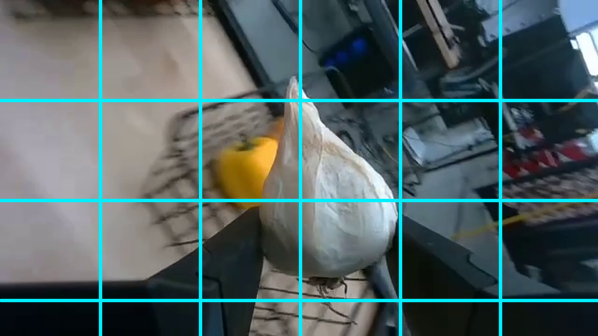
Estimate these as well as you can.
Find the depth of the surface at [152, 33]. 14.1 in
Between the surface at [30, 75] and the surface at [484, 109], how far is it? 120.8 in
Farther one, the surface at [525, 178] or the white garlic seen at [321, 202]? the surface at [525, 178]
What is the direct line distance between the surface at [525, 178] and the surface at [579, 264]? 51.3 in
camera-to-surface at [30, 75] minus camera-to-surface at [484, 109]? -94.8 in
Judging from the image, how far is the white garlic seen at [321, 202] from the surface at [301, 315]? 14.0 in
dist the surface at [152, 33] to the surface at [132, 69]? 2.6 in
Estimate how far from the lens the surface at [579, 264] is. 153.7 in
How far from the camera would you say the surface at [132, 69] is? 12.8 in
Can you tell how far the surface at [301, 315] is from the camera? 15.4 in
